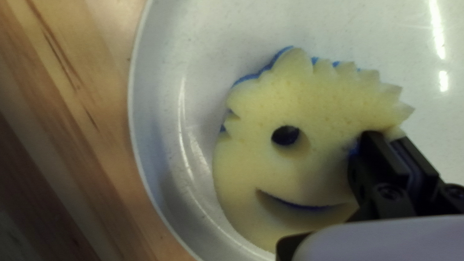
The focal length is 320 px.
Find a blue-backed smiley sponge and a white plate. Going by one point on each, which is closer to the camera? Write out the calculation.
Blue-backed smiley sponge: pixel (305, 104), depth: about 14.2 cm
White plate: pixel (448, 40), depth: about 17.2 cm
Comparison: 14.2 < 17.2
Answer: blue-backed smiley sponge
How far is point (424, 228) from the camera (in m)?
0.08
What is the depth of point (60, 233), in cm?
20.7
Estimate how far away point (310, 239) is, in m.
0.08
